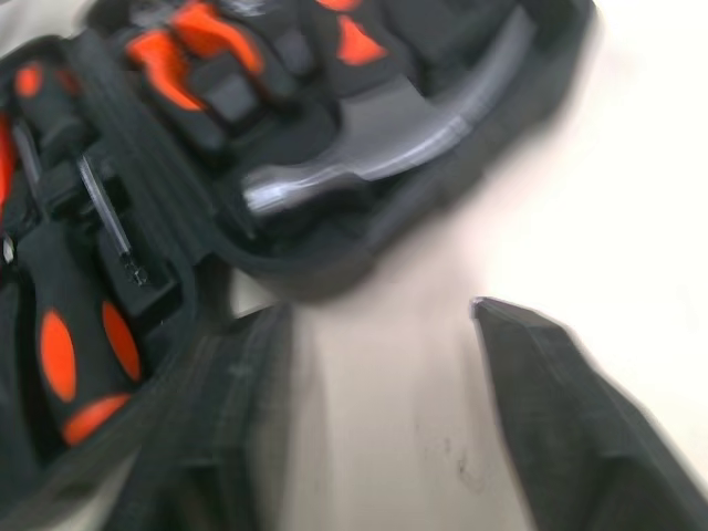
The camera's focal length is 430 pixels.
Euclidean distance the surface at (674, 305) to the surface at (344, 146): 0.097 m
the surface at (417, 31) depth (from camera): 0.146 m
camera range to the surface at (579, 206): 0.128 m
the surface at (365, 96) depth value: 0.134 m
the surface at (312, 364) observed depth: 0.122 m
